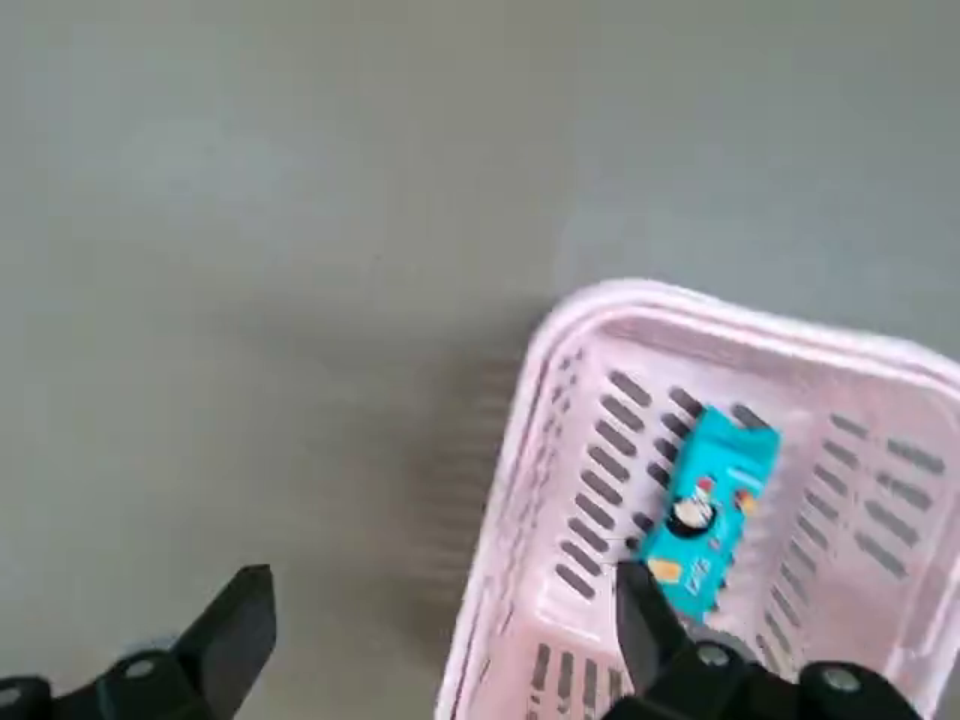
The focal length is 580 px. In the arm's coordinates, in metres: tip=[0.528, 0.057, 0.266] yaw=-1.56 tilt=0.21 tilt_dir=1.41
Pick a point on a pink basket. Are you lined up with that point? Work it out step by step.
Pink basket: pixel (845, 573)
Where the gripper would land: (514, 464)
Error right in the picture ~ 0.161 m
Error up in the picture ~ -0.068 m
Picture right, in the arm's axes = (cos(yaw), sin(yaw)) = (cos(-1.56), sin(-1.56)) = (0.011, -1.000)
Picture up, in the arm's axes = (-sin(yaw), cos(yaw)) = (1.000, 0.011)
Move = error right * picture right + error up * picture up = 0.161 * (0.011, -1.000) + (-0.068) * (1.000, 0.011) = (-0.066, -0.162) m
Target = tip + move = (0.528, 0.057) + (-0.066, -0.162) = (0.462, -0.105) m
Length of the move = sqrt((-0.066)**2 + (-0.162)**2) = 0.175 m
Lined up (within 0.02 m)? 0.175 >= 0.02, so no
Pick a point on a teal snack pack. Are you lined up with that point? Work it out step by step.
Teal snack pack: pixel (725, 464)
Where the gripper would land: (514, 464)
Error right in the picture ~ 0.112 m
Error up in the picture ~ -0.026 m
Picture right, in the arm's axes = (cos(yaw), sin(yaw)) = (cos(-1.56), sin(-1.56)) = (0.011, -1.000)
Picture up, in the arm's axes = (-sin(yaw), cos(yaw)) = (1.000, 0.011)
Move = error right * picture right + error up * picture up = 0.112 * (0.011, -1.000) + (-0.026) * (1.000, 0.011) = (-0.025, -0.112) m
Target = tip + move = (0.528, 0.057) + (-0.025, -0.112) = (0.503, -0.055) m
Length of the move = sqrt((-0.025)**2 + (-0.112)**2) = 0.115 m
Lined up (within 0.02 m)? 0.115 >= 0.02, so no
